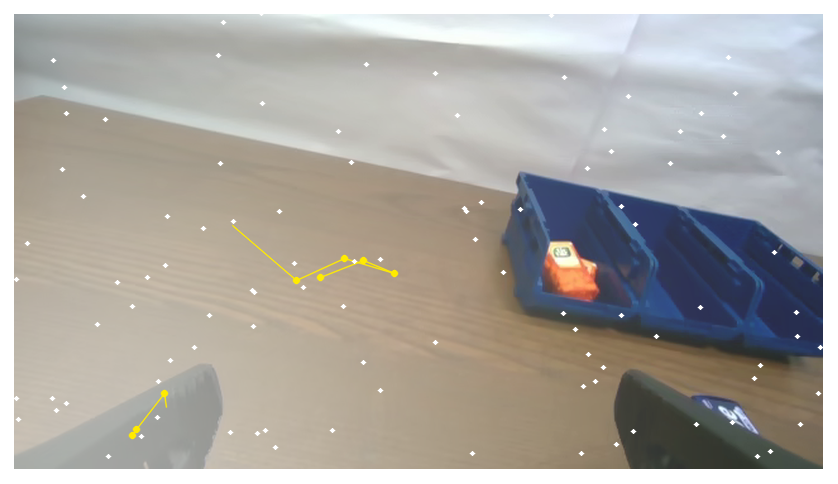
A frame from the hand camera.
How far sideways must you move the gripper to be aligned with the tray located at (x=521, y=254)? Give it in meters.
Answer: To be in line with the tray located at (x=521, y=254), the fingertips should slide 0.092 metres to the right.
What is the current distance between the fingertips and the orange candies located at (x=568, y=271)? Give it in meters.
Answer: Distance from the fingertips to the orange candies located at (x=568, y=271): 0.319 metres.
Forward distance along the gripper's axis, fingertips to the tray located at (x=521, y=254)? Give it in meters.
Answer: Ignoring sideways offset, the tray located at (x=521, y=254) is ahead of the fingertips along the tool axis by 0.296 metres.
